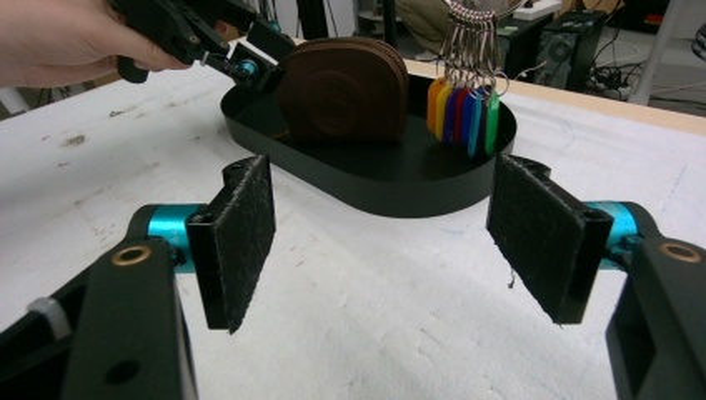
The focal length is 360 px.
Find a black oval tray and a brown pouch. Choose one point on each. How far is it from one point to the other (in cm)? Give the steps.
Black oval tray: pixel (425, 170), depth ≈ 27.7 cm
Brown pouch: pixel (342, 89), depth ≈ 28.5 cm
Offset across the image ≈ 9.1 cm
Depth offset = 28.5 − 27.7 = 0.8 cm
Total distance = √(offset across the image² + depth offset²) = √(9.1² + 0.8²) = 9.1 cm
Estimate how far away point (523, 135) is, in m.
0.300
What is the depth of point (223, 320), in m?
0.082
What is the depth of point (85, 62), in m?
0.266
